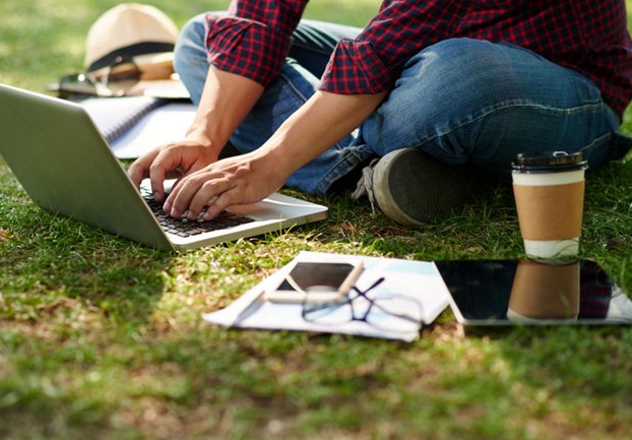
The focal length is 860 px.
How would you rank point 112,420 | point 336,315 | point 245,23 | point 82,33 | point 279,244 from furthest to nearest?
point 82,33, point 245,23, point 279,244, point 336,315, point 112,420

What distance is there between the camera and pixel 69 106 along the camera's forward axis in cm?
150

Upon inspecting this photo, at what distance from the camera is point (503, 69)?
187cm

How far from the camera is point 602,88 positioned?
215 centimetres

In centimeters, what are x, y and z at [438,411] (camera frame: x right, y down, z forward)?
(17, 26, 119)

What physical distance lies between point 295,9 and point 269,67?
7.0 inches

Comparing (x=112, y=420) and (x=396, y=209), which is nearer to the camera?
(x=112, y=420)

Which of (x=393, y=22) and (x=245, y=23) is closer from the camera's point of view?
(x=393, y=22)

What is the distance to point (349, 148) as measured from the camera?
6.89 feet

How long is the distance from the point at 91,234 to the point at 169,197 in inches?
7.9

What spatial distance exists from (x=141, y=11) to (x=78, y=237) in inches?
71.2

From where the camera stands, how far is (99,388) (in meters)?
1.25

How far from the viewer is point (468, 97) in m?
1.85

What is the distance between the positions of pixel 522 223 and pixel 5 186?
4.60 feet

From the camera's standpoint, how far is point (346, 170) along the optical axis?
2097 mm

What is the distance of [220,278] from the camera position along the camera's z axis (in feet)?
5.42

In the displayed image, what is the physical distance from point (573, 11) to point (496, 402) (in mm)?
1181

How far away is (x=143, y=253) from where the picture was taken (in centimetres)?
176

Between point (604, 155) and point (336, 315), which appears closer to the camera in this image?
point (336, 315)

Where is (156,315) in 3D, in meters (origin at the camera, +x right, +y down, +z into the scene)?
(-0.28, 0.17, 1.49)

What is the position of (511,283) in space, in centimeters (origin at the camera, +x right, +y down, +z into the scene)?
(35, 11, 155)

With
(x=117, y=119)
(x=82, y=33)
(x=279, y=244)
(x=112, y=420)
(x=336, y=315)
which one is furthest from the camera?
(x=82, y=33)

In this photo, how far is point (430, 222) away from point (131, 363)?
87cm
